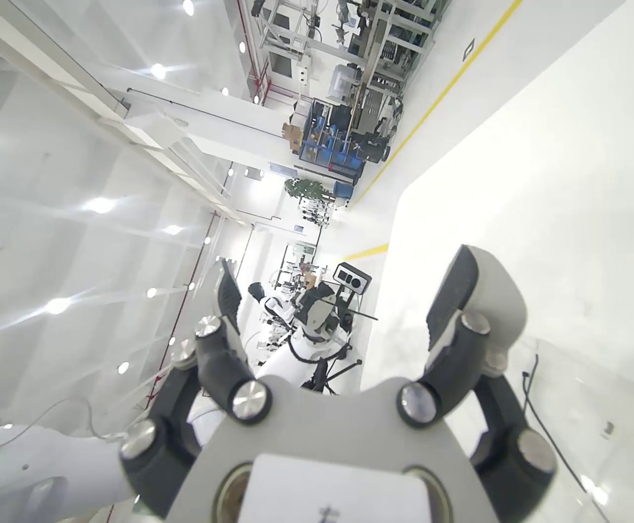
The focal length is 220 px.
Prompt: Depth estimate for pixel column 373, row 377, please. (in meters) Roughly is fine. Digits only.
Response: 0.5

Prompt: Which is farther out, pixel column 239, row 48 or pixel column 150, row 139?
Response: pixel column 239, row 48

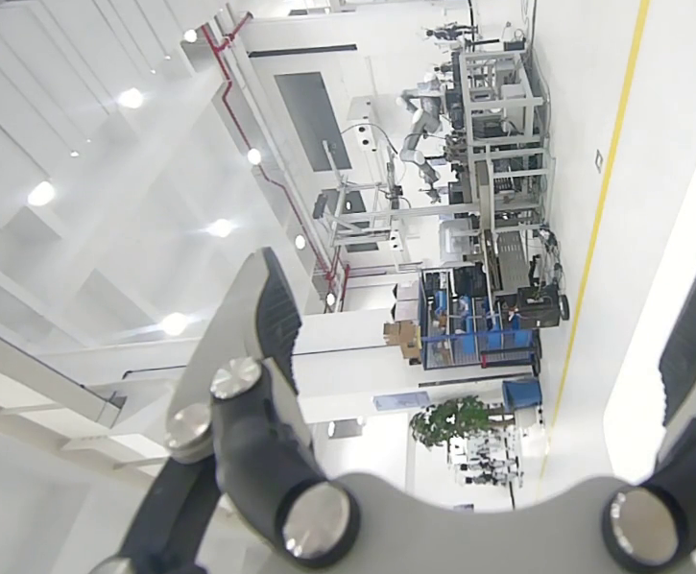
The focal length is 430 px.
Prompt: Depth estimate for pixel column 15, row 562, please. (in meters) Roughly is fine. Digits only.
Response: 5.0

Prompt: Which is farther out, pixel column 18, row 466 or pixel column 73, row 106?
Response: pixel column 18, row 466

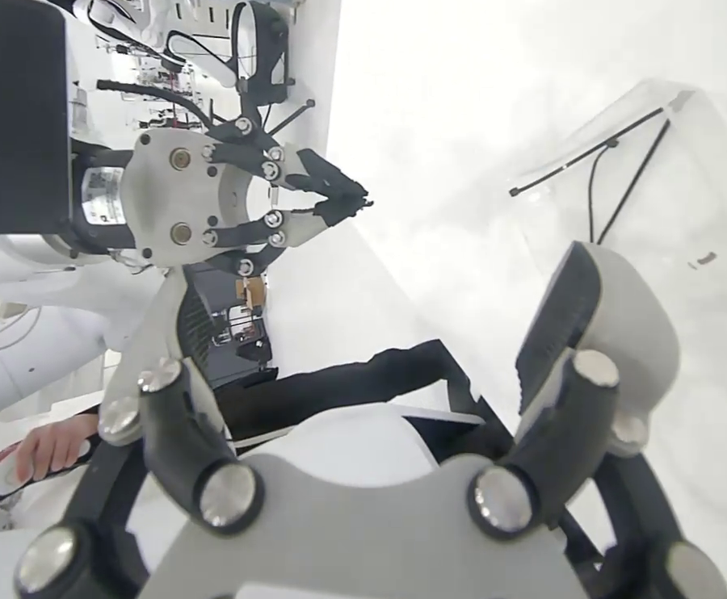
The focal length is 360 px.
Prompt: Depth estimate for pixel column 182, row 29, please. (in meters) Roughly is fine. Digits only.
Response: 2.5

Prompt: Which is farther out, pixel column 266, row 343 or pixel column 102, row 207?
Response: pixel column 266, row 343

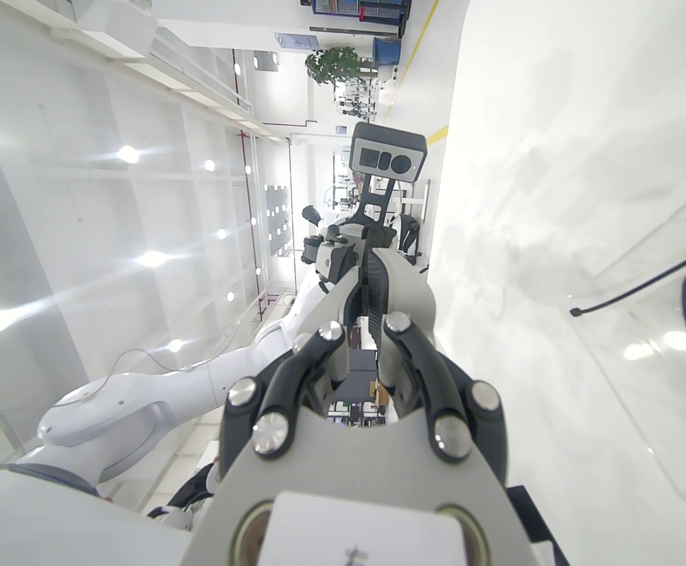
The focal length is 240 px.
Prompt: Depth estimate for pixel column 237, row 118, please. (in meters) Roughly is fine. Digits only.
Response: 5.7

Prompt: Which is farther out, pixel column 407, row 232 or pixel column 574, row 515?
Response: pixel column 407, row 232

